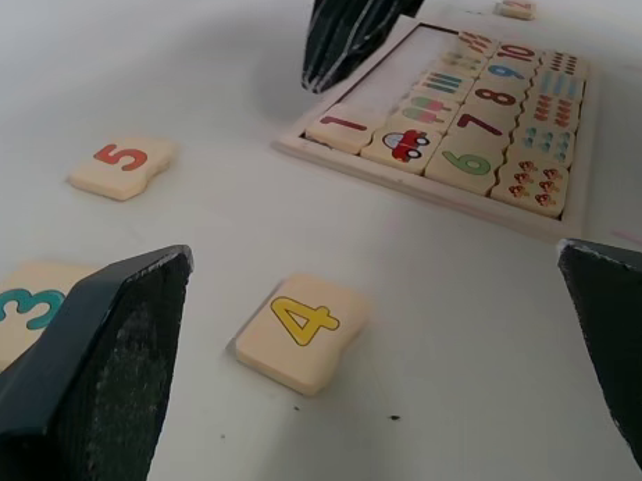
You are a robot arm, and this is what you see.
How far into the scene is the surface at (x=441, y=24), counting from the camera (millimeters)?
375 mm
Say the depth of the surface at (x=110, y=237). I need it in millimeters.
180 mm
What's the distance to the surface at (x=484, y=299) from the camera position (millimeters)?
176 mm
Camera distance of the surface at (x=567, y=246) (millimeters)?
99 mm
